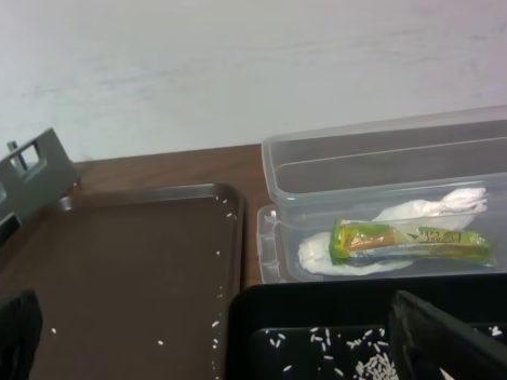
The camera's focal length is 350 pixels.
left or right of the gripper, the black tray at (504, 300)? Reply in plain English.
Answer: Easy: right.
What's the z-distance of the black tray at (504, 300) from the camera? Reply in plain English.
Answer: It's roughly 25.1 cm from the lens.
